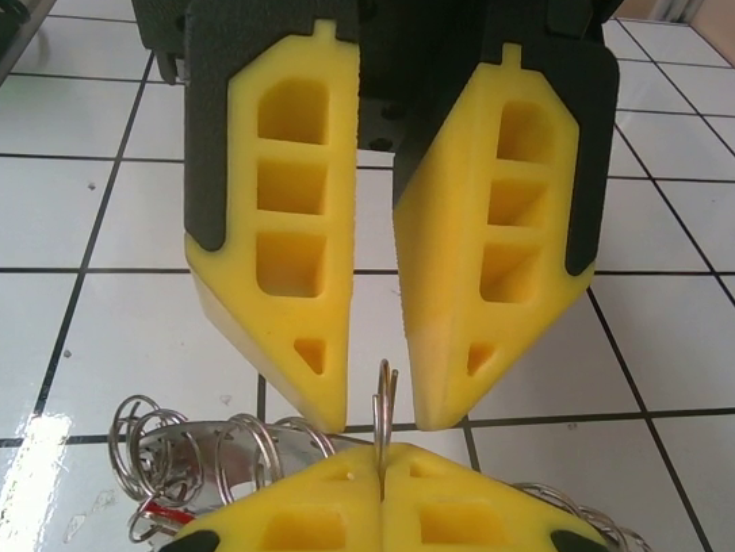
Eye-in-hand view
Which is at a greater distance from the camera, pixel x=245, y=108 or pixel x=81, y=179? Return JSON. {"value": "pixel x=81, y=179"}
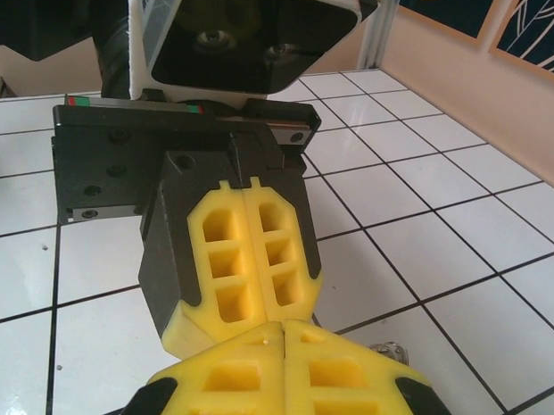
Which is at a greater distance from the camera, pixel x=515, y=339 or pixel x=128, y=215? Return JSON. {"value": "pixel x=515, y=339"}
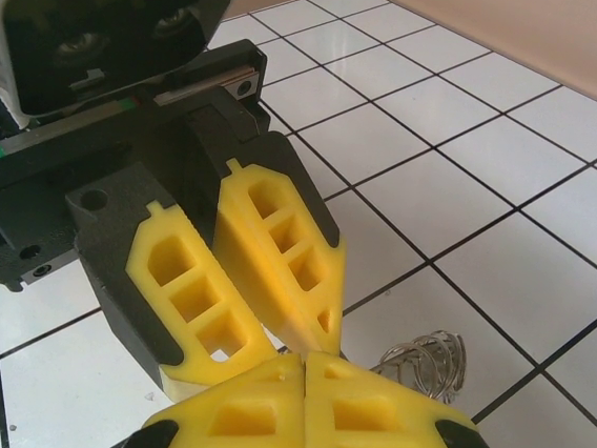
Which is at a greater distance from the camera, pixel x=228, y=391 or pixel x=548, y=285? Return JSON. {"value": "pixel x=548, y=285"}
